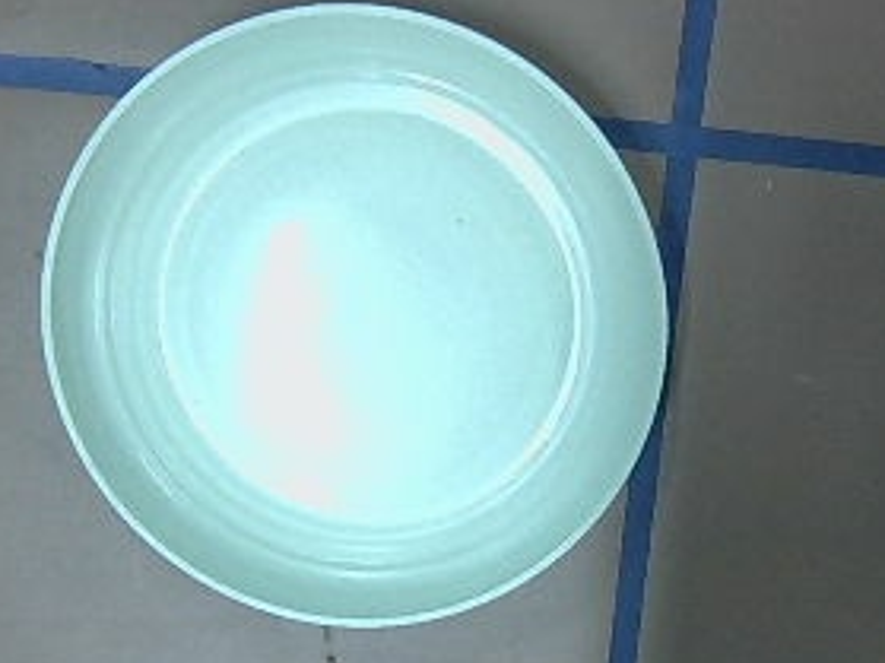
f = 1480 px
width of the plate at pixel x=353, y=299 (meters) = 0.194
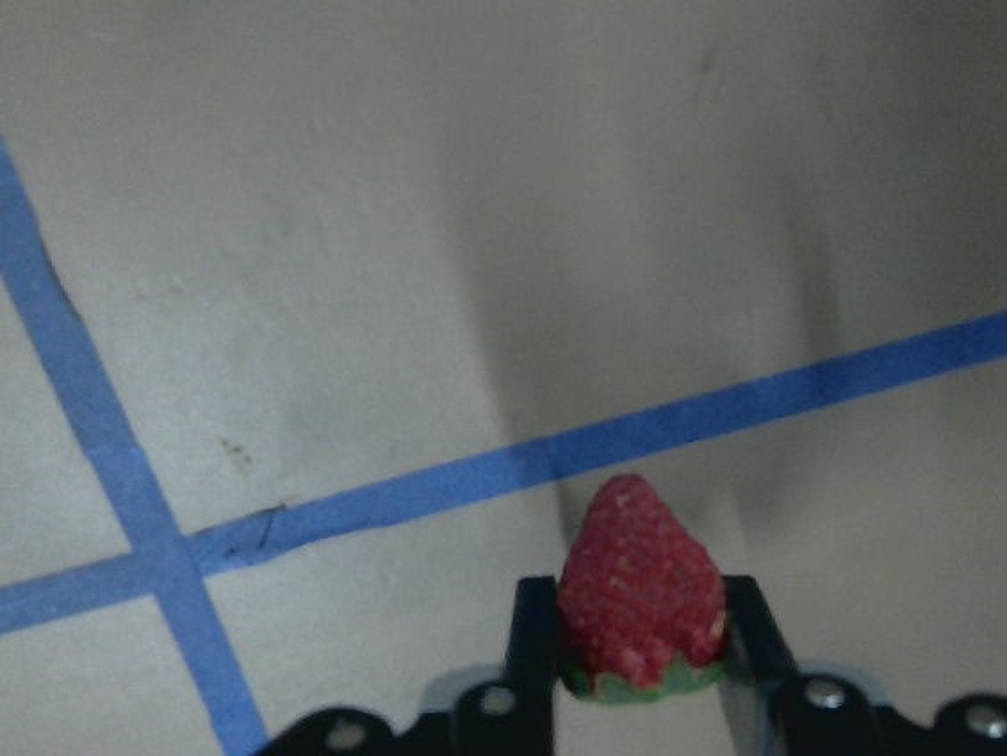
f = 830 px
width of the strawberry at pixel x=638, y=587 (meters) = 0.027
